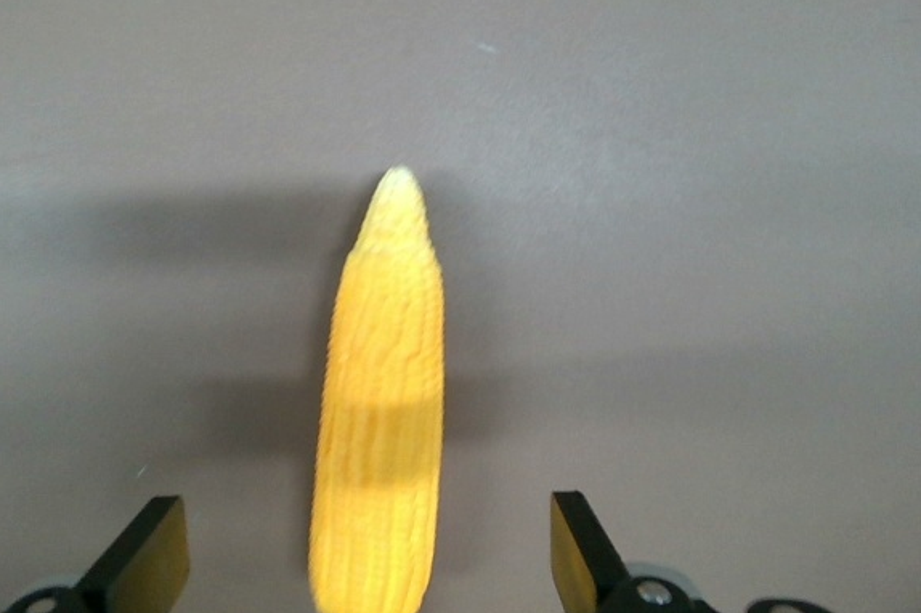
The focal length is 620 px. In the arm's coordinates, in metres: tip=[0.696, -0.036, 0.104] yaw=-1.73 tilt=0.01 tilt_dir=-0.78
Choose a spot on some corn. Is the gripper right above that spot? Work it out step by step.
Corn: at (381, 432)
Where the gripper would land: (379, 421)
Offset right in the image: about 0.001 m
Offset up in the image: about -0.004 m
Image right, in the arm's axes = (cos(yaw), sin(yaw)) = (cos(-1.73), sin(-1.73)) = (-0.159, -0.987)
Image up, in the arm's axes = (-sin(yaw), cos(yaw)) = (0.987, -0.159)
Move = offset right * image right + offset up * image up = 0.001 * (-0.159, -0.987) + (-0.004) * (0.987, -0.159) = (-0.004, 0.000) m
New position = tip + move = (0.696, -0.036) + (-0.004, 0.000) = (0.692, -0.036) m
Length of the move = sqrt((-0.004)^2 + 0.000^2) = 0.004 m
Lined up (within 0.02 m)? 0.004 < 0.02, so yes
